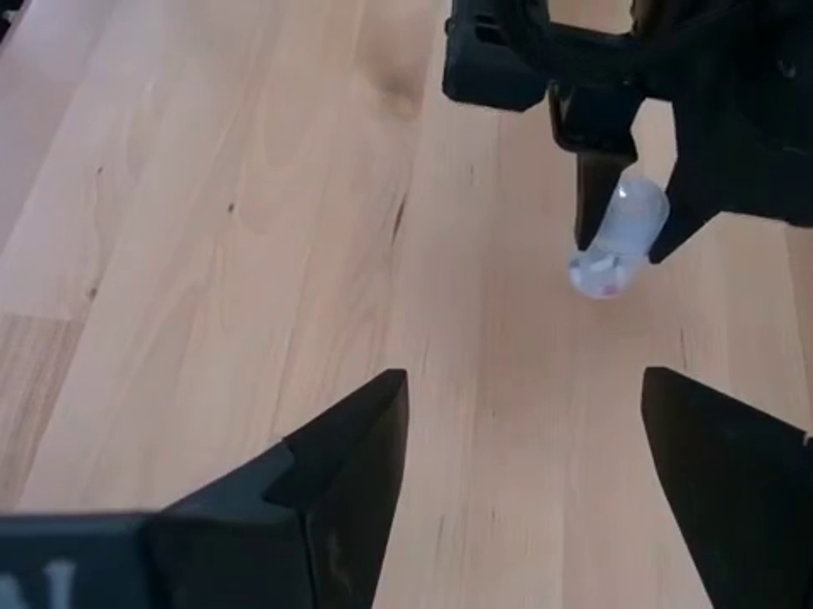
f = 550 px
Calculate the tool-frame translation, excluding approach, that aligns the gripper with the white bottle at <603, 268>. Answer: 4.6 centimeters to the right, 2.2 centimeters down
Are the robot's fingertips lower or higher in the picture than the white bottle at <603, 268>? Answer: lower
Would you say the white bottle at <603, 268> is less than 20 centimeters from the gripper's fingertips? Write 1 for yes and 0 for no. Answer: 1
